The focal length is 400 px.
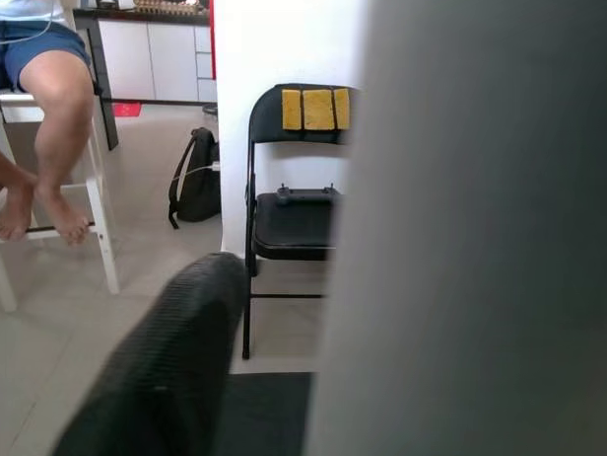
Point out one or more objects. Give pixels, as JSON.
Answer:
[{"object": "black folding chair", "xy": [295, 207]}]

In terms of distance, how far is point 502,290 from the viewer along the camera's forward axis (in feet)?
0.185

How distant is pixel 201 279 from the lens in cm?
7.2

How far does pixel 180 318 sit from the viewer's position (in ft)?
0.219

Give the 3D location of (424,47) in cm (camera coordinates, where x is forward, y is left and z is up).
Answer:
(7.6, -2.3, 3.5)

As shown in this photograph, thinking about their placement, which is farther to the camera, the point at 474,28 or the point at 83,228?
the point at 83,228

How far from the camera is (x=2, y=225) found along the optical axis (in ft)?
3.863

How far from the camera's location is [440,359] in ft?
0.199

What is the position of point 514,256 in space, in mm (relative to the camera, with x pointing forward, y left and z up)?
(55, -29, -4)

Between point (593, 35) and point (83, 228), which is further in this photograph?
point (83, 228)

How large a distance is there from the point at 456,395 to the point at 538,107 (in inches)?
1.69

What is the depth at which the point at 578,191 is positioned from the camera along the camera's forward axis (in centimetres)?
5.2

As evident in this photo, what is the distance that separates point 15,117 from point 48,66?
0.162 meters

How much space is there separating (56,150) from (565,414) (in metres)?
1.207

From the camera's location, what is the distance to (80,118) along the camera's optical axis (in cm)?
102.5

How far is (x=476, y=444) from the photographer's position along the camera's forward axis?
60mm
